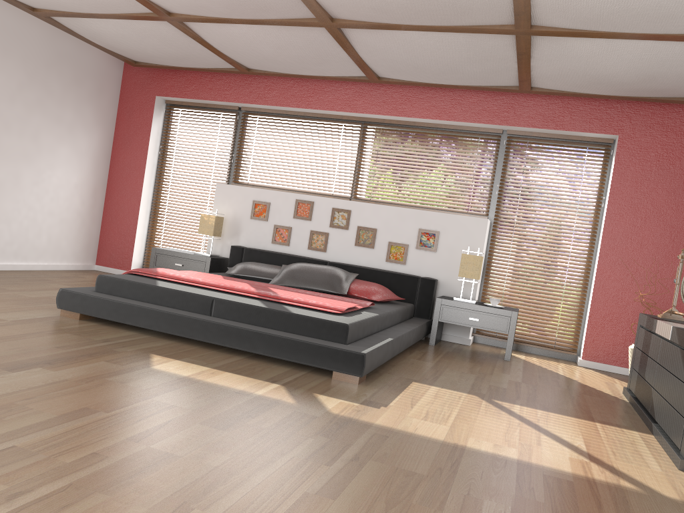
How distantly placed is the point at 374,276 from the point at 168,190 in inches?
111

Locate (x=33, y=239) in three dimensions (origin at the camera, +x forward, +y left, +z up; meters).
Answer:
(6.08, 3.16, 0.17)

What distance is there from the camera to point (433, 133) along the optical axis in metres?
6.00

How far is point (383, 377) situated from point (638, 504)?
1.69m

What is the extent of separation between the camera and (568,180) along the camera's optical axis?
5.59m

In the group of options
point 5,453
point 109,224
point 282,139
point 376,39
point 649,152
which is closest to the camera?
point 5,453

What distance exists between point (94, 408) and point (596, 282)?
4454 mm

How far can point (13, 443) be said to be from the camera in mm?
1896

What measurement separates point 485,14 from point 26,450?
3464 millimetres

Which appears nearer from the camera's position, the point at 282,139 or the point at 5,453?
the point at 5,453

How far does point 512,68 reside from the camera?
474cm

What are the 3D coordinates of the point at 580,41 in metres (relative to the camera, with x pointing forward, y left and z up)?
(4.00, -1.61, 1.45)

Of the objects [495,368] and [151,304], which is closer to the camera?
[151,304]

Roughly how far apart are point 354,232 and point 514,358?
1.93 meters

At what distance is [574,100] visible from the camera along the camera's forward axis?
213 inches

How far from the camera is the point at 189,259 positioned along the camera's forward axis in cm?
599

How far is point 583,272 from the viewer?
18.2 ft

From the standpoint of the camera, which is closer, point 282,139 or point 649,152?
point 649,152

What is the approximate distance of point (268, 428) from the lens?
2.40 m

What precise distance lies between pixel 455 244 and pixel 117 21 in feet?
11.8

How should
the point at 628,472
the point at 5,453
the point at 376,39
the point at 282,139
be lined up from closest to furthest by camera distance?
the point at 5,453 < the point at 628,472 < the point at 376,39 < the point at 282,139

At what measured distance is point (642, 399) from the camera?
3749 millimetres

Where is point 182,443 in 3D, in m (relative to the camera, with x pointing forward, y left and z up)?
(2.10, 0.57, -0.67)
